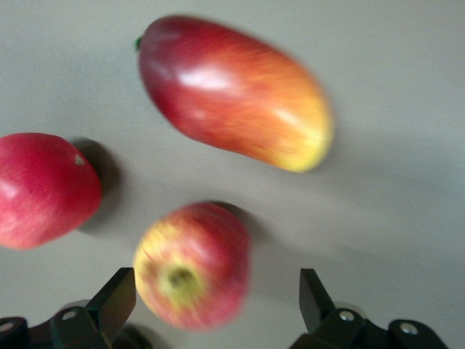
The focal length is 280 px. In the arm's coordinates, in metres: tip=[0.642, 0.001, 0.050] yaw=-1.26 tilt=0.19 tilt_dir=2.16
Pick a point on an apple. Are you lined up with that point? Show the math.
Apple: at (192, 266)
Going straight down, the gripper lands at: (217, 284)
Error right in the image ≈ -0.011 m
Error up in the image ≈ 0.015 m
Image right, in the arm's axes = (cos(yaw), sin(yaw)) = (cos(-1.26), sin(-1.26)) = (0.306, -0.952)
Image up, in the arm's axes = (-sin(yaw), cos(yaw)) = (0.952, 0.306)
Move = error right · image right + error up · image up = -0.011 · (0.306, -0.952) + 0.015 · (0.952, 0.306) = (0.011, 0.015) m
Target = tip + move = (0.642, 0.001) + (0.011, 0.015) = (0.653, 0.016) m
Length of the move = √(0.011² + 0.015²) = 0.019 m
Lined up (within 0.02 m)? 0.019 < 0.02, so yes
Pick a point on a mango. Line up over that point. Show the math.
Mango: at (234, 90)
Going straight down, the gripper lands at: (217, 284)
Error right in the image ≈ 0.014 m
Error up in the image ≈ 0.108 m
Image right, in the arm's axes = (cos(yaw), sin(yaw)) = (cos(-1.26), sin(-1.26)) = (0.306, -0.952)
Image up, in the arm's axes = (-sin(yaw), cos(yaw)) = (0.952, 0.306)
Move = error right · image right + error up · image up = 0.014 · (0.306, -0.952) + 0.108 · (0.952, 0.306) = (0.107, 0.020) m
Target = tip + move = (0.642, 0.001) + (0.107, 0.020) = (0.749, 0.021) m
Length of the move = √(0.107² + 0.020²) = 0.109 m
Lined up already (within 0.02 m)? 0.109 ≥ 0.02, so no
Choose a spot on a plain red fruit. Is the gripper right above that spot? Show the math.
Plain red fruit: at (41, 188)
Going straight down, the gripper lands at: (217, 284)
Error right in the image ≈ -0.105 m
Error up in the image ≈ 0.057 m
Image right, in the arm's axes = (cos(yaw), sin(yaw)) = (cos(-1.26), sin(-1.26)) = (0.306, -0.952)
Image up, in the arm's axes = (-sin(yaw), cos(yaw)) = (0.952, 0.306)
Move = error right · image right + error up · image up = -0.105 · (0.306, -0.952) + 0.057 · (0.952, 0.306) = (0.022, 0.117) m
Target = tip + move = (0.642, 0.001) + (0.022, 0.117) = (0.664, 0.118) m
Length of the move = √(0.022² + 0.117²) = 0.119 m
Lined up (within 0.02 m)? 0.119 ≥ 0.02, so no
